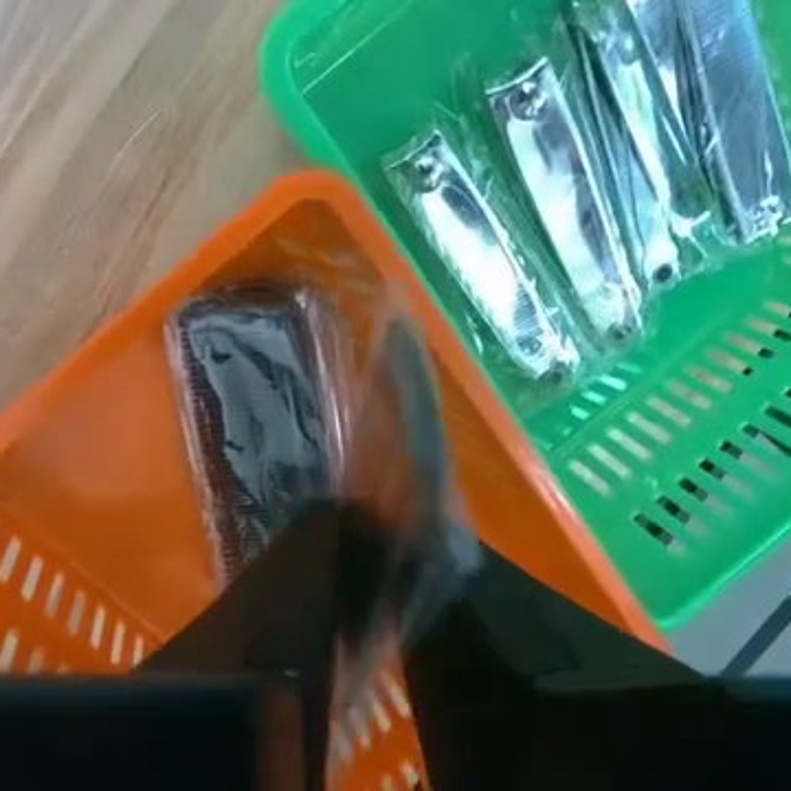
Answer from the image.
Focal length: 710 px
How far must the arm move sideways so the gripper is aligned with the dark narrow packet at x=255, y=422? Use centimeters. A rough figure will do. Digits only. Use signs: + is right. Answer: -2
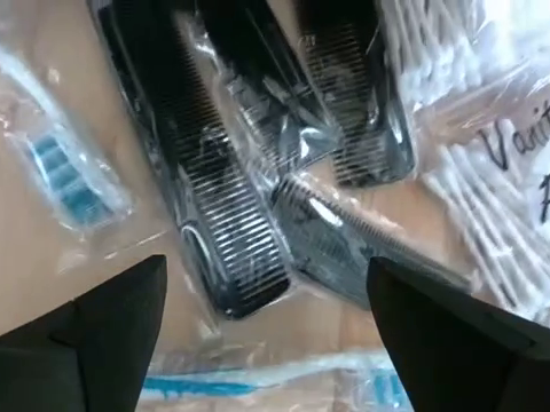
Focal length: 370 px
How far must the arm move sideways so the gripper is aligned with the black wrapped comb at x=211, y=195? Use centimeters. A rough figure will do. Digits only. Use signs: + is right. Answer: -2
